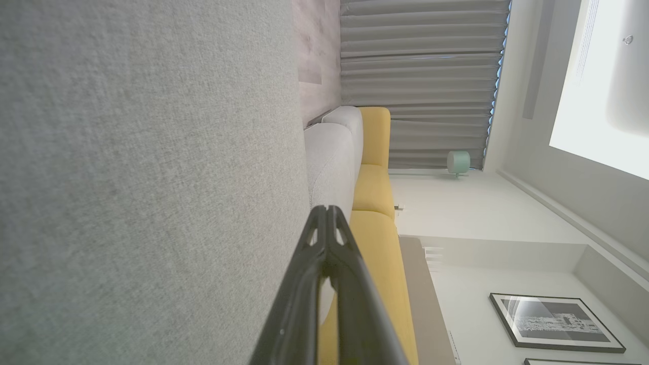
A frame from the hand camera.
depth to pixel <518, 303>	1.63 m
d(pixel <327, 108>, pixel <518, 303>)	2.23 m
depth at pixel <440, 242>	2.00 m
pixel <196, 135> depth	0.15 m
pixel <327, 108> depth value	2.48 m
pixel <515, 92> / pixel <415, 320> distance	3.35 m
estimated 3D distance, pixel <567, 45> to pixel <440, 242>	2.46 m
